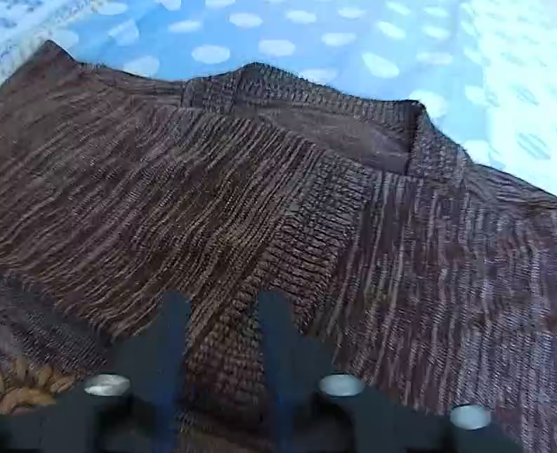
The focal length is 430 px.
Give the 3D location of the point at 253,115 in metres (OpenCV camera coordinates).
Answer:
(-0.014, -0.067, 0.254)

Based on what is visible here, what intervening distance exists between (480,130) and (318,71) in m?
0.13

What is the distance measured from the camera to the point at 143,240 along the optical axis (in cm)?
19.0

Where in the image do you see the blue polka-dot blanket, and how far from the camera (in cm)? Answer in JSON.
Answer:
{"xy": [319, 3], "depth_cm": 40.8}

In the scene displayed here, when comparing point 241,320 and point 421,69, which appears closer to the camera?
point 241,320

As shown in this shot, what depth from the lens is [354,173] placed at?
0.22 m

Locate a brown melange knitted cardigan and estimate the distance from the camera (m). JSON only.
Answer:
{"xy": [228, 199], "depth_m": 0.206}

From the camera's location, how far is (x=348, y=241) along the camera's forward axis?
19.5 cm

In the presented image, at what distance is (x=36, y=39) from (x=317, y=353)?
36.3 centimetres

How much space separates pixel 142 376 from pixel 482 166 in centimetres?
22.7

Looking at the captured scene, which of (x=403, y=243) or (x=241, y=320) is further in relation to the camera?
(x=403, y=243)

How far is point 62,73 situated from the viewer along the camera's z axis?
26.1cm

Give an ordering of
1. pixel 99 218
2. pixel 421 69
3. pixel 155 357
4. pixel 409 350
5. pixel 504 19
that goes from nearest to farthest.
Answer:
1. pixel 155 357
2. pixel 409 350
3. pixel 99 218
4. pixel 421 69
5. pixel 504 19

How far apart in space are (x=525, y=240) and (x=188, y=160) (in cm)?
18.6

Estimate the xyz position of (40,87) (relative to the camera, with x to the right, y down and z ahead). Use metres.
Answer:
(-0.159, -0.093, 0.247)

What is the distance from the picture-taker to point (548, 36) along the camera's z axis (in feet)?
1.49

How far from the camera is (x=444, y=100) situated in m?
0.29

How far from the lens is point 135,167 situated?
22.0 cm

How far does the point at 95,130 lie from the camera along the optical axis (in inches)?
9.31
